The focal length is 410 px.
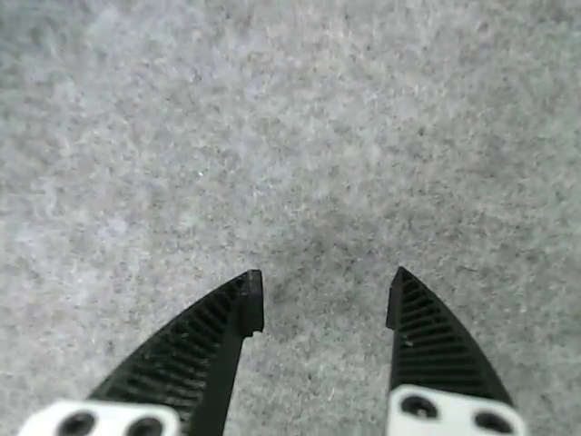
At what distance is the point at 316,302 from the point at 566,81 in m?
0.102

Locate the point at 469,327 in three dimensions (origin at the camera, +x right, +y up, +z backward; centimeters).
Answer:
(6.2, -3.7, -13.5)

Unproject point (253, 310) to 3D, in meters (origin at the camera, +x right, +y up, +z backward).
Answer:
(-0.008, -0.027, -0.117)

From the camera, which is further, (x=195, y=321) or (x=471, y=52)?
(x=471, y=52)

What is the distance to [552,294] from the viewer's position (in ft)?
0.437

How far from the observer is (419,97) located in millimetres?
127

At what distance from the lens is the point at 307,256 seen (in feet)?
0.436

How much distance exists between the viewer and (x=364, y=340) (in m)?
0.136

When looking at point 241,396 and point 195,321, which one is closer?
point 195,321

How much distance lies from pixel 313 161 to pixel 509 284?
0.074m

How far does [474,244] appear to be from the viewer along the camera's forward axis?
0.132m

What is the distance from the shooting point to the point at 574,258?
13.2 cm

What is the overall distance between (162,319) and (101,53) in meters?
0.086

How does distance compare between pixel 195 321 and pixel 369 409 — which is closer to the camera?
pixel 195 321

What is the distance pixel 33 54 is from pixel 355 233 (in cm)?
11.5

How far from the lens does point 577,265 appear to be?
132mm

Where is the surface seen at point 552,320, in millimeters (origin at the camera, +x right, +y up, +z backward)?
(88, -34, -134)

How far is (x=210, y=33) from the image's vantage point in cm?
12.6

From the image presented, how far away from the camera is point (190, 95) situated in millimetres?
128

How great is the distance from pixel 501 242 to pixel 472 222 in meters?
0.011

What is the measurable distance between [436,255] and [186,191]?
0.269 ft
